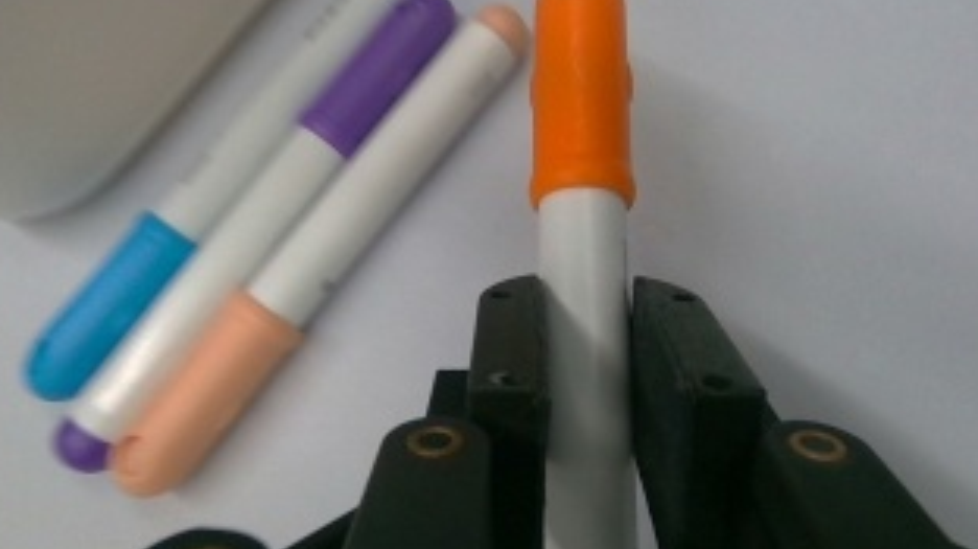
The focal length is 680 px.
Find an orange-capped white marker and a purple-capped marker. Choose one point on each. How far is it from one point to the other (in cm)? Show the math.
Orange-capped white marker: pixel (255, 327), depth ≈ 14.4 cm
Purple-capped marker: pixel (402, 42), depth ≈ 16.2 cm
Gap across the image ≈ 7.2 cm
Depth gap = 16.2 - 14.4 = 1.8 cm
Total distance = √(gap across the image² + depth gap²) = √(7.2² + 1.8²) = 7.4 cm
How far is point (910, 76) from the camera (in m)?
0.15
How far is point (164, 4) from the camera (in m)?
0.16
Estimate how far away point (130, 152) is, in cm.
17.2
